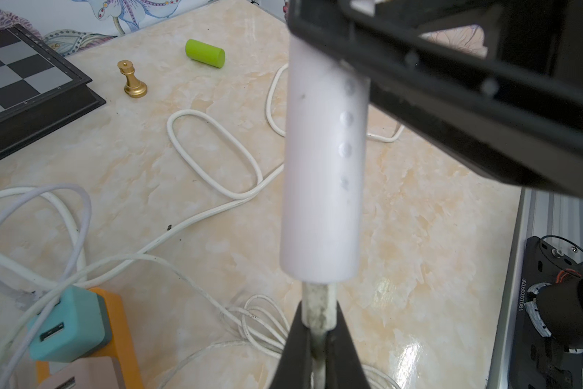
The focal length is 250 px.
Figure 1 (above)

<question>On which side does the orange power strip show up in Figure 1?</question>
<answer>Left</answer>
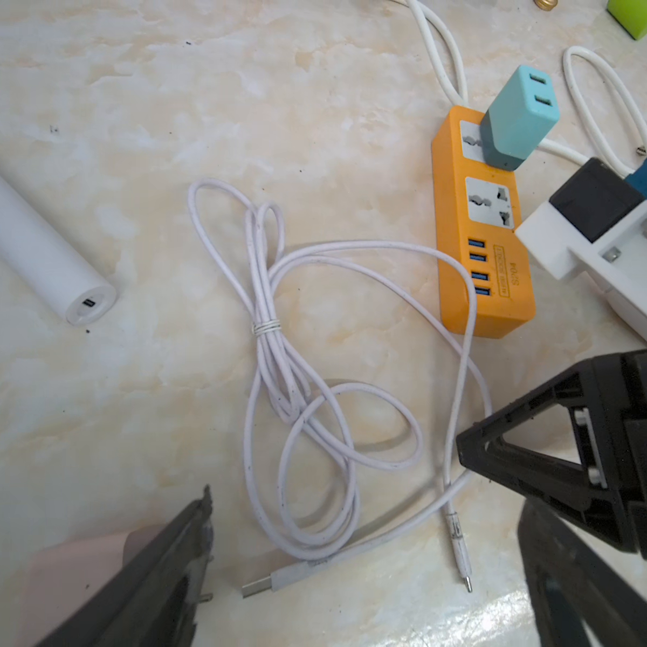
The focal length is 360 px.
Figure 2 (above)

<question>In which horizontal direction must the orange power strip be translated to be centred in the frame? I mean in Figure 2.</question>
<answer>Left</answer>
